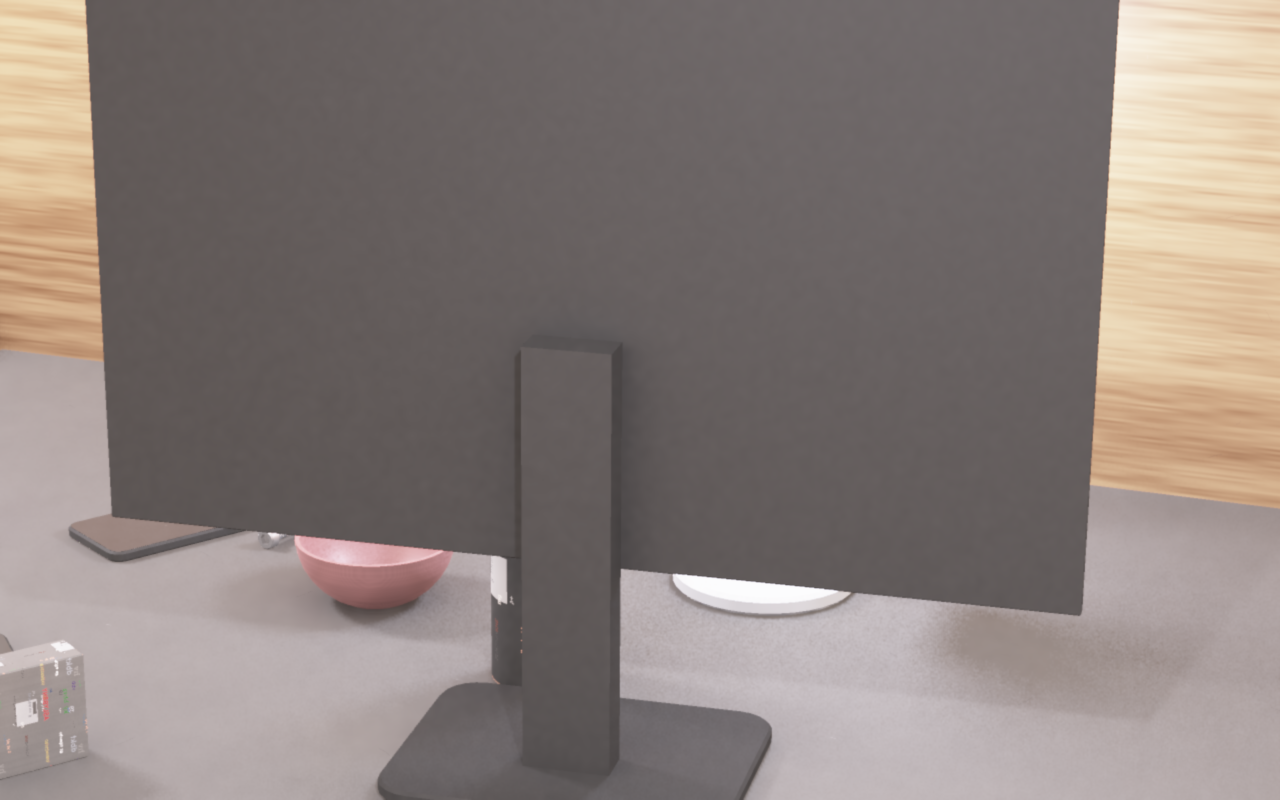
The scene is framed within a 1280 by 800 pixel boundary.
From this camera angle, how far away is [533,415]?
1.73 m

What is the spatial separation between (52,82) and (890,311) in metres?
1.08

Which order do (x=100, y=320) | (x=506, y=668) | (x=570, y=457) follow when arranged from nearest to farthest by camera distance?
(x=570, y=457) < (x=506, y=668) < (x=100, y=320)

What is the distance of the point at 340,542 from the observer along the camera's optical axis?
2118mm

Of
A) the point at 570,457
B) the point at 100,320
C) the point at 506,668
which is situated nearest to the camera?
the point at 570,457

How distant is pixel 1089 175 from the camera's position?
1635 mm

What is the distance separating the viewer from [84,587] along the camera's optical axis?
6.890ft

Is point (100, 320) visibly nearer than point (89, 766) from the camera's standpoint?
No

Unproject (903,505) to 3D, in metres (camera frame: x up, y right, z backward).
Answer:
(-0.062, 0.154, -1.722)

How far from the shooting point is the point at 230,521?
183.5 centimetres

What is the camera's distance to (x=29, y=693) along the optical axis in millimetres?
1801

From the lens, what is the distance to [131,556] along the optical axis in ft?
7.05

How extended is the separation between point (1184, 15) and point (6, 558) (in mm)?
956

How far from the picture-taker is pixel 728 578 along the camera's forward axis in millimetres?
1764

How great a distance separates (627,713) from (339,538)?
220 millimetres

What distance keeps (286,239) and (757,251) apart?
28.9 centimetres

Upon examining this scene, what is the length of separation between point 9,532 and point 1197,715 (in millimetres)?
889

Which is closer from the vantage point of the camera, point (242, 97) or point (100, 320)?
point (242, 97)

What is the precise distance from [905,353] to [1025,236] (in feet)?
0.33

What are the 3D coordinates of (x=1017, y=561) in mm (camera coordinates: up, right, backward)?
(-94, 220, -1716)

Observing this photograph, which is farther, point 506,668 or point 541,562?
point 506,668

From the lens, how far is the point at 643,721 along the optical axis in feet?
6.14

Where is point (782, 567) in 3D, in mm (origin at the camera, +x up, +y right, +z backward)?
(-100, 85, -1753)
